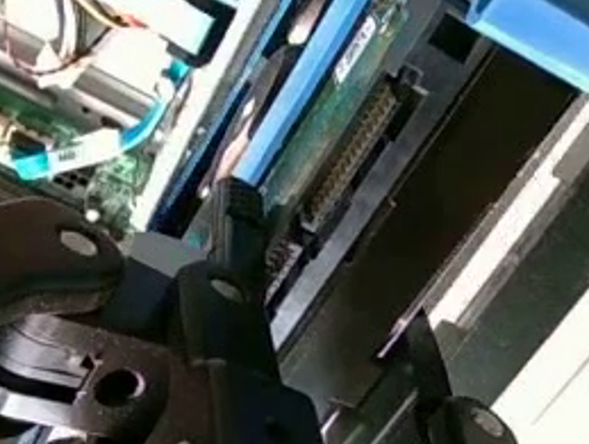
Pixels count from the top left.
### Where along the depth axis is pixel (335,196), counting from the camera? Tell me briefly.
Approximately 5.5 inches.

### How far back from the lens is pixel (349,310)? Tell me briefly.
Maybe 5.7 inches.

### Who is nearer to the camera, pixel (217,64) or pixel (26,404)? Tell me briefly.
Pixel (26,404) is closest.

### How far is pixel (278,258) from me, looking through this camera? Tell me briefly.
It's roughly 5.6 inches from the lens.

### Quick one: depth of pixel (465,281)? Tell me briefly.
Roughly 8.9 inches.

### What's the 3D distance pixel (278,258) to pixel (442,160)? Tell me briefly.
~1.1 inches

